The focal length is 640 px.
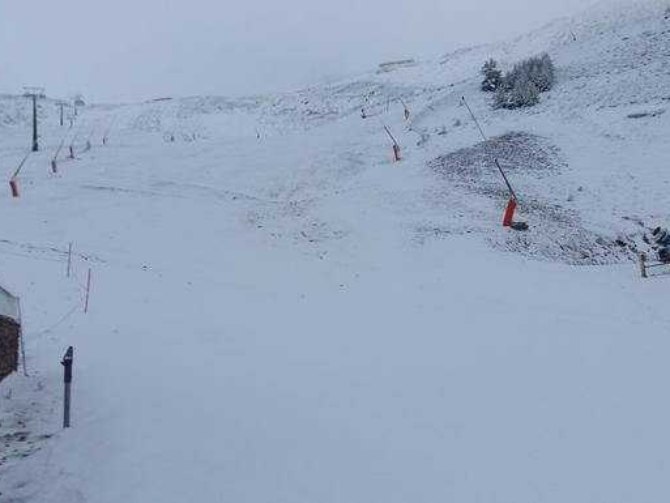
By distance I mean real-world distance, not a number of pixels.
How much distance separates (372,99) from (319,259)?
48.9 metres

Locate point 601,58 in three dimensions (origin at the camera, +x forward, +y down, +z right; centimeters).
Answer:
(5159, -1568, 2161)

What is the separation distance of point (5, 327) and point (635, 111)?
3898 centimetres

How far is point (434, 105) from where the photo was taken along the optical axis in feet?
165

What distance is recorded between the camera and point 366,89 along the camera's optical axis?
78.9 meters

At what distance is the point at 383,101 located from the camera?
66085 millimetres

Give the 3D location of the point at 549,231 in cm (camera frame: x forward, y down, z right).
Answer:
(2591, -80, 871)

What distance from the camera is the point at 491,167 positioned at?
3434 cm

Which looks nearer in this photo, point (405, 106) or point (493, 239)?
point (493, 239)

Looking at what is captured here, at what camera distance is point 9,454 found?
27.2ft

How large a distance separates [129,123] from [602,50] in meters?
48.2

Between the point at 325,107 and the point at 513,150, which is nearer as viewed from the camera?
the point at 513,150

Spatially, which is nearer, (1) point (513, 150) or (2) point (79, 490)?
(2) point (79, 490)

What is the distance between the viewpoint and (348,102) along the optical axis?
7392cm

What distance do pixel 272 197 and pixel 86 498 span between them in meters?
27.1

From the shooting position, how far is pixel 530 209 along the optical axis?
28.4 m

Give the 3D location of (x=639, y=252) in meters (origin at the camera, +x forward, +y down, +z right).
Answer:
(24.99, 0.05, 11.97)

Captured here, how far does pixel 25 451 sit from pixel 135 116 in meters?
71.4

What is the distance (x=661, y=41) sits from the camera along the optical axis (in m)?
51.1

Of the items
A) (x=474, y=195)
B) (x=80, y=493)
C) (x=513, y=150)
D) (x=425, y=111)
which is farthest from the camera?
(x=425, y=111)

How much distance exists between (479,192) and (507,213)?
4742 mm

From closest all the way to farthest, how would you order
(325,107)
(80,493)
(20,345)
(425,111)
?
(80,493)
(20,345)
(425,111)
(325,107)

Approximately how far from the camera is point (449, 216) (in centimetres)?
2787
